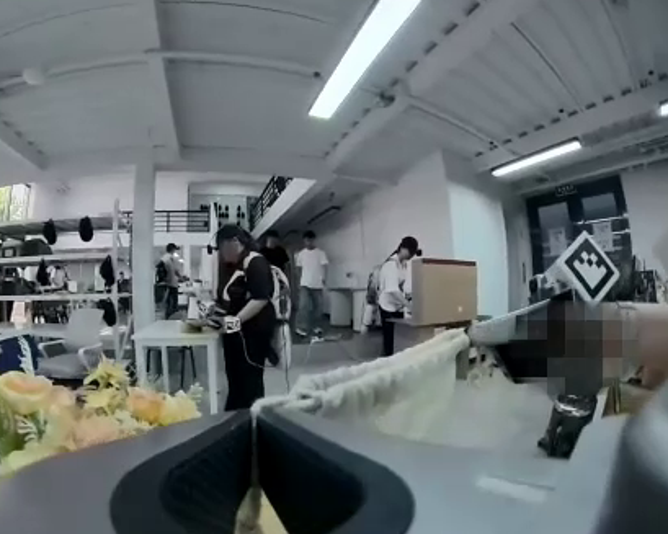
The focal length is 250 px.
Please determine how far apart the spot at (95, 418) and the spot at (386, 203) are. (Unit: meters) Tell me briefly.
Approximately 4.56 m.
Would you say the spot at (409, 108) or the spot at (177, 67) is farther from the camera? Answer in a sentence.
It's the spot at (409, 108).
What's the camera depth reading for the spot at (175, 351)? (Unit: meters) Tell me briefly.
Approximately 2.36 m.
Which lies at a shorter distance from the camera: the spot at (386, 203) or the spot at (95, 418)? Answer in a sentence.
The nearer one is the spot at (95, 418).
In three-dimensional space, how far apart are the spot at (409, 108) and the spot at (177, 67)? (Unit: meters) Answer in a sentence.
They're about 2.28 m apart.
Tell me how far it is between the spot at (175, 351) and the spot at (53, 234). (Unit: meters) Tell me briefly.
Somewhere around 1.93 m.
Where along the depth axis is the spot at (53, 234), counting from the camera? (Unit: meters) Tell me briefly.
Around 1.41 m.
